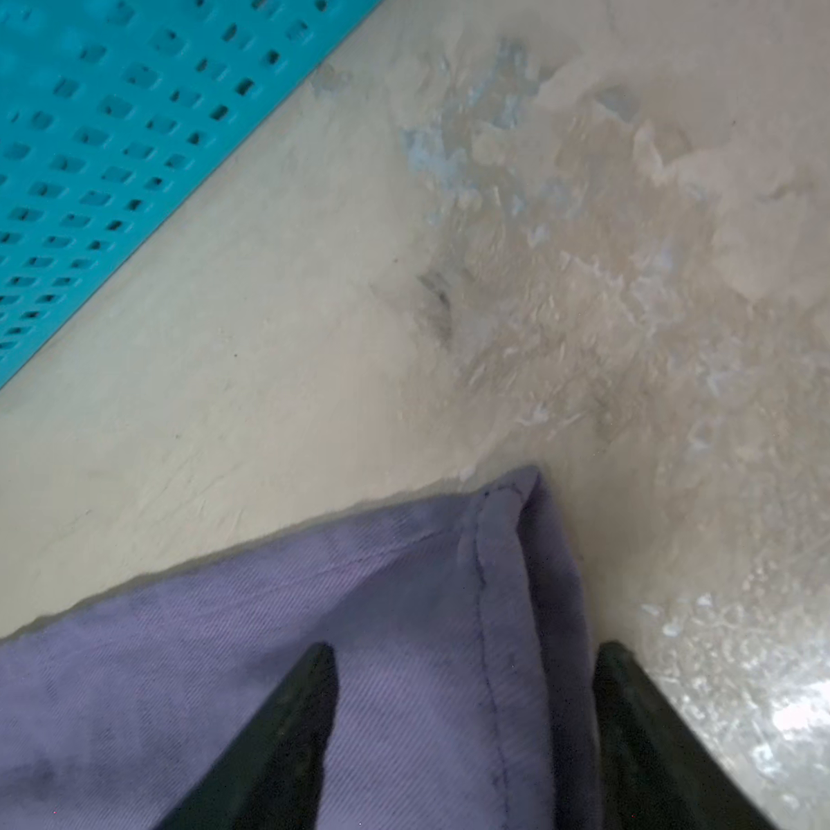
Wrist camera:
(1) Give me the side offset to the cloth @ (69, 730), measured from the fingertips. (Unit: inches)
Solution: left: 7
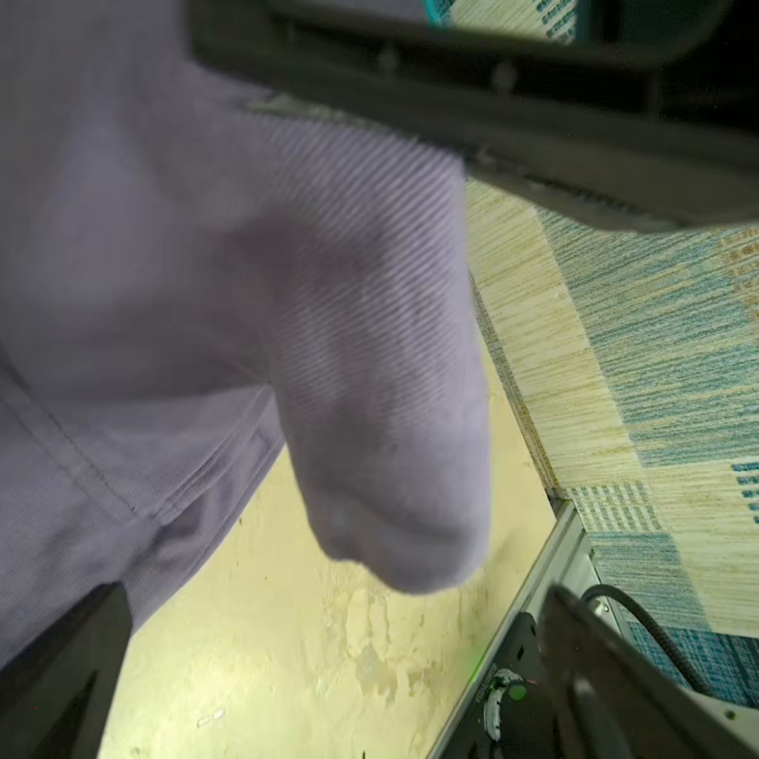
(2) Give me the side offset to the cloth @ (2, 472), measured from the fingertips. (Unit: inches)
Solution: left: 6
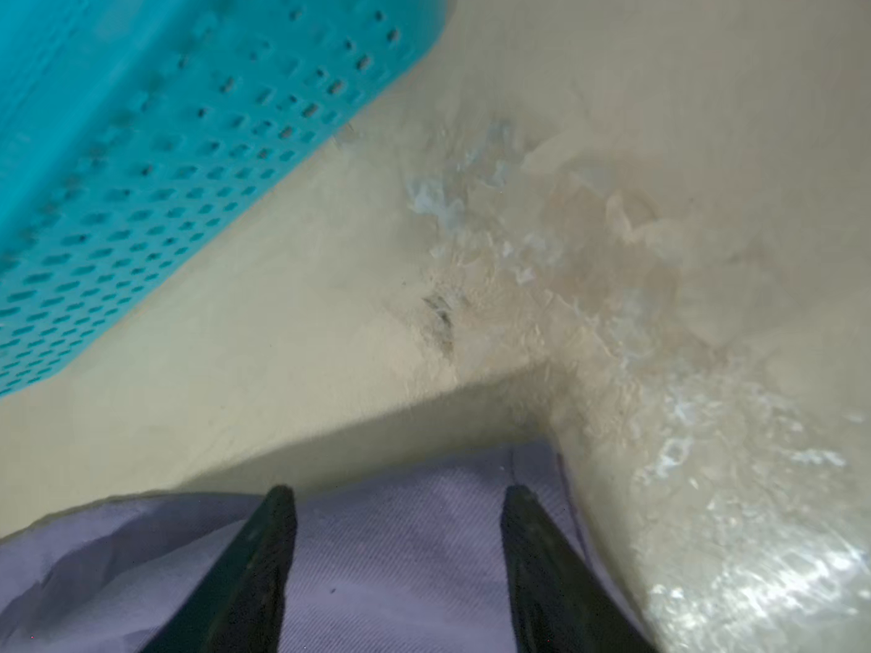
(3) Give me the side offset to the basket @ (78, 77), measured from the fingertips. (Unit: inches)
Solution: left: 2
